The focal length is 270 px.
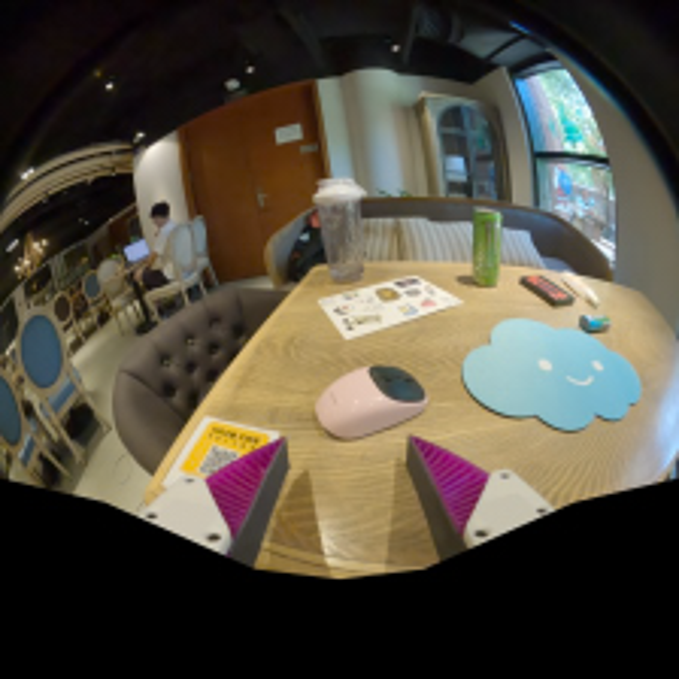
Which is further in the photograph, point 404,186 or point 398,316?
point 404,186

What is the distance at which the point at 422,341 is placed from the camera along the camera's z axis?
339mm

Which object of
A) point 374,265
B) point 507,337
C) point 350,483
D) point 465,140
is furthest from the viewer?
point 465,140

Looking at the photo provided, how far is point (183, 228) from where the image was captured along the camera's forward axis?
2.041 meters

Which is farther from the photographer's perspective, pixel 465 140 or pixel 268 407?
pixel 465 140

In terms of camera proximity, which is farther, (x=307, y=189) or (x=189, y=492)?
(x=307, y=189)

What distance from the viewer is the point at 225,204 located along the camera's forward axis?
9.087ft

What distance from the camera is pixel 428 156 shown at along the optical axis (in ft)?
6.850

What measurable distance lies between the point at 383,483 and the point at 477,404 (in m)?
0.124

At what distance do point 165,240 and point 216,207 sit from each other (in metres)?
1.161

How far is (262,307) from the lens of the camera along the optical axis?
75.4 centimetres

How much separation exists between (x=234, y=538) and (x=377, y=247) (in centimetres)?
137.1

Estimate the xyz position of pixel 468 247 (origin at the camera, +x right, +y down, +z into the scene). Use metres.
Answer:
(0.616, -0.441, 1.113)

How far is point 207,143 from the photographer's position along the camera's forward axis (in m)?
2.329

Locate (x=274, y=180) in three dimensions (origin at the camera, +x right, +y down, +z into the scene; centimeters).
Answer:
(-76.7, -185.1, 262.8)

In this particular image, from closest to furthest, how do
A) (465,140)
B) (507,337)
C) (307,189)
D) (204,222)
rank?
1. (507,337)
2. (465,140)
3. (307,189)
4. (204,222)

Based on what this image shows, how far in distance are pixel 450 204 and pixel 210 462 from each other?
61.89 inches

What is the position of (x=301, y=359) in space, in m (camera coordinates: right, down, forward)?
(-0.050, 0.026, 0.340)

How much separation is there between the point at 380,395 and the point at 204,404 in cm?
21.3

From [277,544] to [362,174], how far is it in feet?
9.800

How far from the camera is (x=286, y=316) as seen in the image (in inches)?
17.94

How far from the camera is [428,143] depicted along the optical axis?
197.2 centimetres

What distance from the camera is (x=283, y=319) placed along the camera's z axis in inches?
17.56
